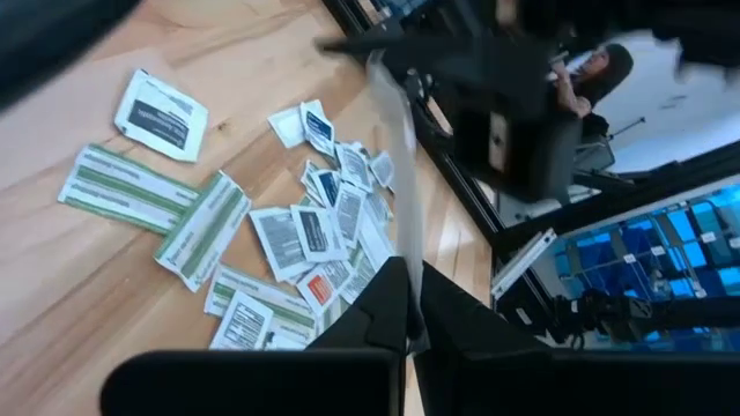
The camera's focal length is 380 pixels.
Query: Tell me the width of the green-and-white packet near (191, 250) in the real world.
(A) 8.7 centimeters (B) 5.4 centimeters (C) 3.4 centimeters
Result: (C)
